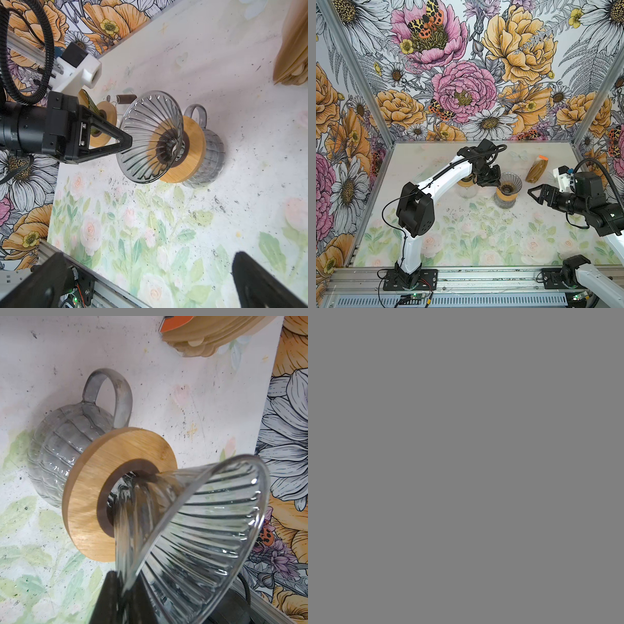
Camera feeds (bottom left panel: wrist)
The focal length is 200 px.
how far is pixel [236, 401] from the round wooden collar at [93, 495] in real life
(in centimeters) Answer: 37.8
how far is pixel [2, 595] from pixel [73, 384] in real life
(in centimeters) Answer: 23.9
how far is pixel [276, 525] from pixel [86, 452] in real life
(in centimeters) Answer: 66.0
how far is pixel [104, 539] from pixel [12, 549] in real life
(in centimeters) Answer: 13.9
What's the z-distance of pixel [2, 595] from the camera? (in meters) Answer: 0.210
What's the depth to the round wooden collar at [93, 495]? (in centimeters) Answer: 12.5
